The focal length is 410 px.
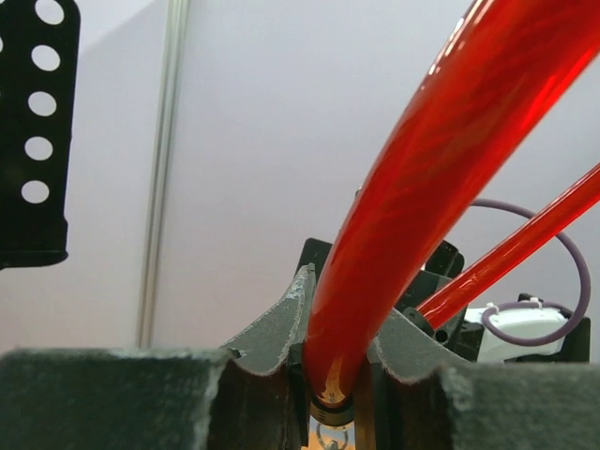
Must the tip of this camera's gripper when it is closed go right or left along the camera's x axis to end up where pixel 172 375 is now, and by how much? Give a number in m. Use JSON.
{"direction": "left", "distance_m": 0.024}

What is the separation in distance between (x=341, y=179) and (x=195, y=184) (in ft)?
1.174

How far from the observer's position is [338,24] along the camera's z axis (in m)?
0.826

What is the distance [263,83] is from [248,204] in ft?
0.877

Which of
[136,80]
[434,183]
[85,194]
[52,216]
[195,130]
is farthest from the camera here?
[195,130]

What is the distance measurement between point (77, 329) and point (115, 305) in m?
0.101

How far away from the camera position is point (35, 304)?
78.9 centimetres

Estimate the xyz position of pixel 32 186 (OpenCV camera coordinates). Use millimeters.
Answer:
(-258, -38, 417)

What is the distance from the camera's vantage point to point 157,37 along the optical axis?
0.928 metres

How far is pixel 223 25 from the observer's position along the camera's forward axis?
3.028 feet

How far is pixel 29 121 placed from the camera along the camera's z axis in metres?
0.407

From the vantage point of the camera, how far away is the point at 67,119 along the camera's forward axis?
426mm

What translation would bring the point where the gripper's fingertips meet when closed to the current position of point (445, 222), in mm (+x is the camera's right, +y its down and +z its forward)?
(10, -19, -86)

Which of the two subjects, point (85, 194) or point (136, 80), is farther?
point (136, 80)

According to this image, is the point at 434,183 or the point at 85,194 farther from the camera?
the point at 85,194

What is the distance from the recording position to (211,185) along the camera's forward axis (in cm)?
96.7

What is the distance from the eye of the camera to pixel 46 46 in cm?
40.3

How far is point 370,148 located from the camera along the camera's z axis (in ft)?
2.692

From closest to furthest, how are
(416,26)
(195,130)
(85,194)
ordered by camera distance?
(416,26) < (85,194) < (195,130)

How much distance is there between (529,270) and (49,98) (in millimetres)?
764

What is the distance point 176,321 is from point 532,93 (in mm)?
1073

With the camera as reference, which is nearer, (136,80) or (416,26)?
(416,26)

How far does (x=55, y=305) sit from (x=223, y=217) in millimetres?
368

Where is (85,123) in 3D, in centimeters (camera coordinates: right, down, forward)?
(-40.4, -19.3, 81.0)

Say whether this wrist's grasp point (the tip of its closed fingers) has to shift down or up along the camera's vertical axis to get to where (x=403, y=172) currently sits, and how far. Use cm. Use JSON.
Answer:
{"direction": "up", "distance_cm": 2.7}

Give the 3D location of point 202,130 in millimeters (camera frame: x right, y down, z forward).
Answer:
(-223, -218, 965)

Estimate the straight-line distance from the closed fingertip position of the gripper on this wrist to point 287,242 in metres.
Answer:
0.761
